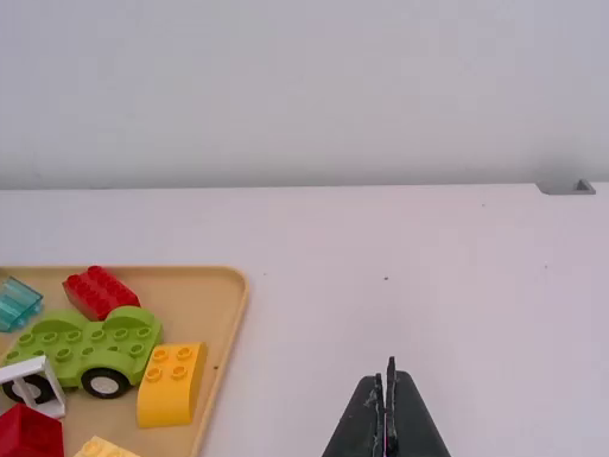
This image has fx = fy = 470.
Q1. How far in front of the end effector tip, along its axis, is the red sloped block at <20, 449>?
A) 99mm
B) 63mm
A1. A

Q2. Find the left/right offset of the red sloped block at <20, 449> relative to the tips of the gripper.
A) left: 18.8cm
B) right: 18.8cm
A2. A

